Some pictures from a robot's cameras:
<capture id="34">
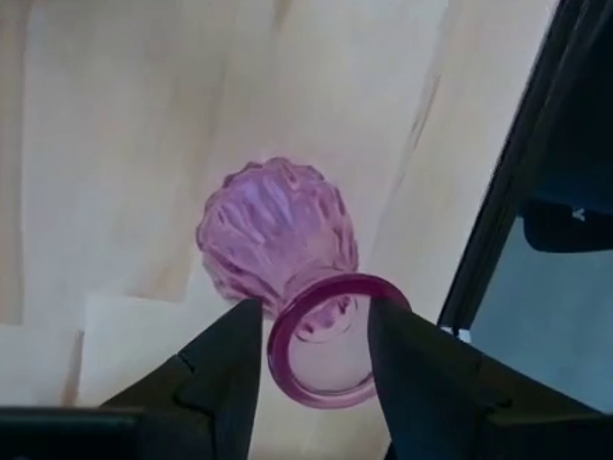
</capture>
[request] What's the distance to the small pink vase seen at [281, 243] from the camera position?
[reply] 0.143 m
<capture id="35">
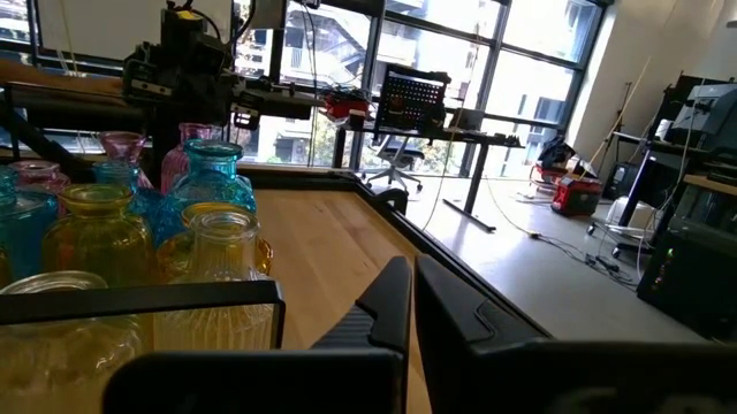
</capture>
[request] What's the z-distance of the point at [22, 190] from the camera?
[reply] 0.262 m
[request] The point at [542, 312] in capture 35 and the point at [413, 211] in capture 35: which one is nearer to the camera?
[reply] the point at [542, 312] in capture 35
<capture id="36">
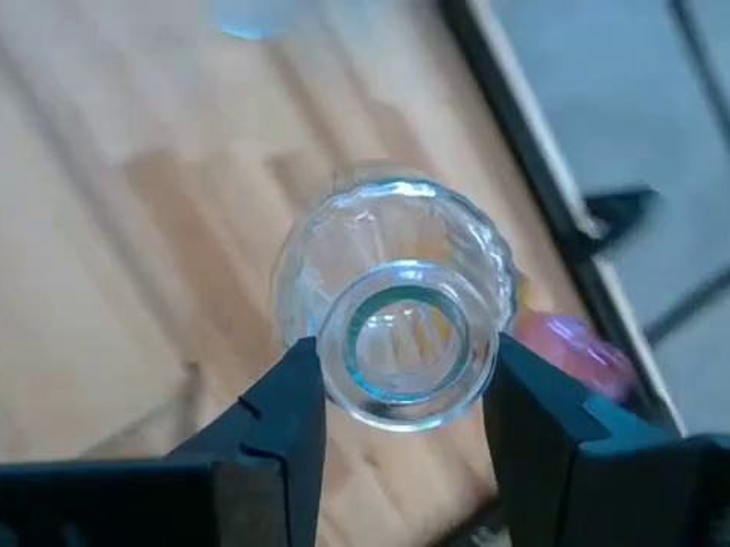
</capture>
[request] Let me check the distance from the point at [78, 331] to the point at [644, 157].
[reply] 1.711 m
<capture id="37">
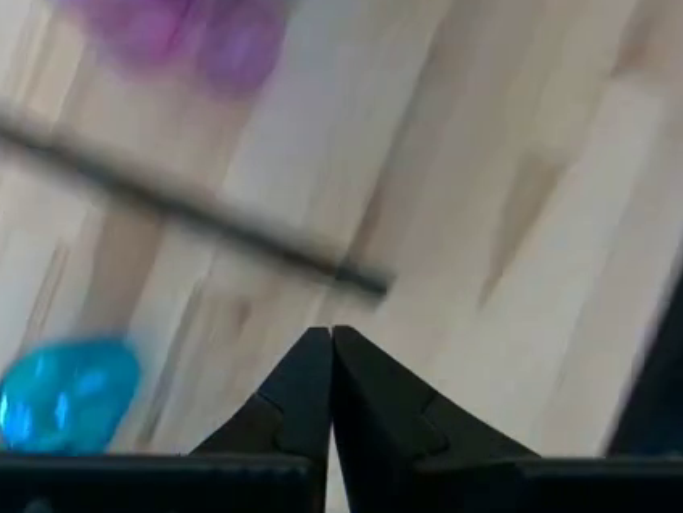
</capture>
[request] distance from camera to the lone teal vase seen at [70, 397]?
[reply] 0.284 m
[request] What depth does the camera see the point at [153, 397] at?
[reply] 0.356 m
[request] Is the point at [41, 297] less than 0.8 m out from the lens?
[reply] yep
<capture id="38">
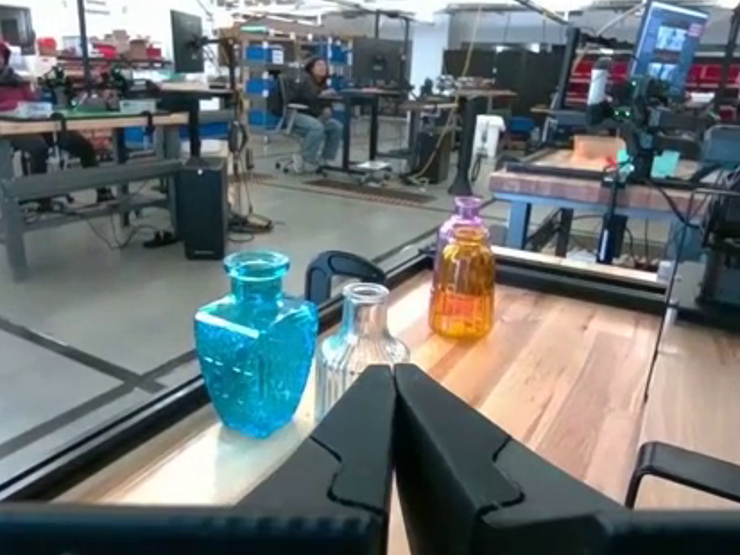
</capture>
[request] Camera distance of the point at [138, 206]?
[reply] 4.266 m
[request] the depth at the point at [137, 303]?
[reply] 3.144 m
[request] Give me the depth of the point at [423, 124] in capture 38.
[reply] 6.090 m
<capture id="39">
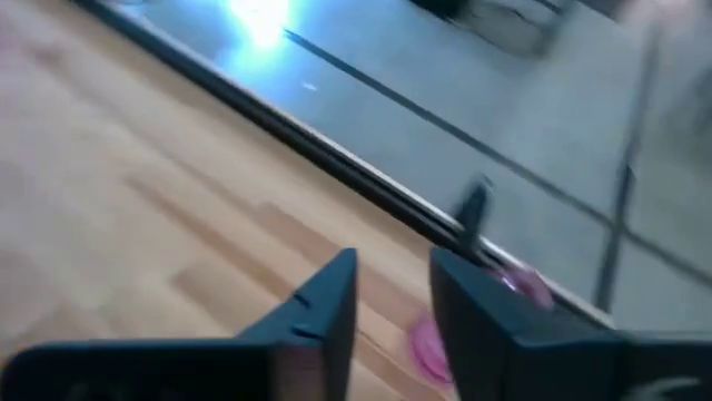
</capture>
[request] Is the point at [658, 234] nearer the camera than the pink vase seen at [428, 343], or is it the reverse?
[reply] the pink vase seen at [428, 343]
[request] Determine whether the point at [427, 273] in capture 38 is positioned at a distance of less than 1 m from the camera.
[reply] yep
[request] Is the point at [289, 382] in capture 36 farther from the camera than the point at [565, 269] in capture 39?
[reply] nope
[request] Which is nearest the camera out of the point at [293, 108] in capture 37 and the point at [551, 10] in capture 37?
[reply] the point at [293, 108] in capture 37
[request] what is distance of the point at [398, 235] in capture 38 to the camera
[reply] 4.466 m
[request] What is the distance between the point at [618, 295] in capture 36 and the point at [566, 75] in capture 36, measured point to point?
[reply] 1.258 m
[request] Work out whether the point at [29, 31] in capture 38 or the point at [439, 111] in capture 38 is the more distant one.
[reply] the point at [439, 111] in capture 38
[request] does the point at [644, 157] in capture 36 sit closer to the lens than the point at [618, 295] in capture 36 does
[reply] nope
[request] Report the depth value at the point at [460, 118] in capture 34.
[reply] 0.218 m
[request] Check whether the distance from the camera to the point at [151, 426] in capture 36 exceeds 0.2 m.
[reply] yep
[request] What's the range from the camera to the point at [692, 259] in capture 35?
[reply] 2.306 m
